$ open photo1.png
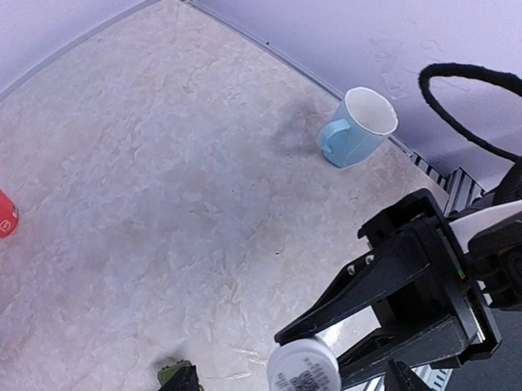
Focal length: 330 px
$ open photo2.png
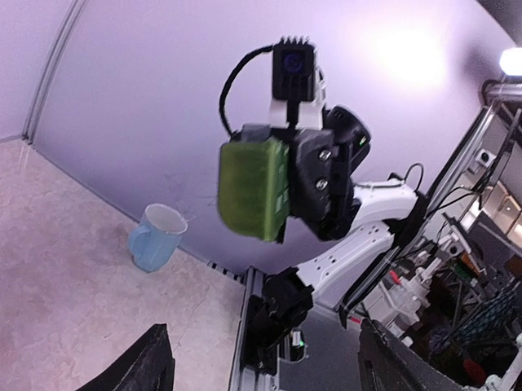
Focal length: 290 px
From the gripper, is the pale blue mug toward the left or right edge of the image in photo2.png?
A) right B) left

B

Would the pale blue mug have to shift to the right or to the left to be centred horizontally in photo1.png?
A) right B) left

B

